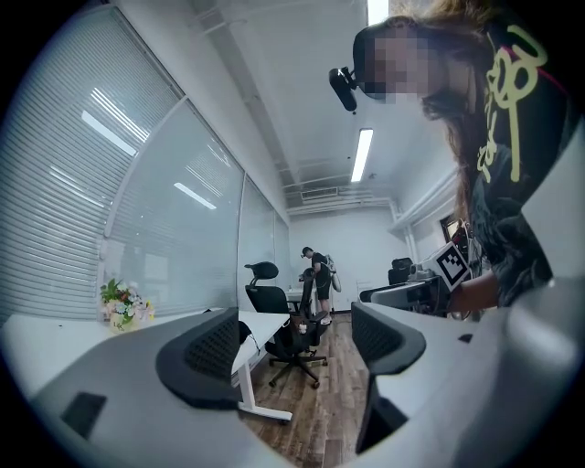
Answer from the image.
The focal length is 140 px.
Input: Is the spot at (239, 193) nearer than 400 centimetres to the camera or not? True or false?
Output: True.
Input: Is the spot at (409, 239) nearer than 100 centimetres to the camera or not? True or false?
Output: False.
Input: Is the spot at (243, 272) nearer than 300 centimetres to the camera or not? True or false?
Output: True.
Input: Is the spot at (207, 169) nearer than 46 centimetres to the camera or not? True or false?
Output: False.
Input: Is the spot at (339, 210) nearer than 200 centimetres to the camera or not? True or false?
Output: False.
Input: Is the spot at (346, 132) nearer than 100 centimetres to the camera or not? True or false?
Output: False.
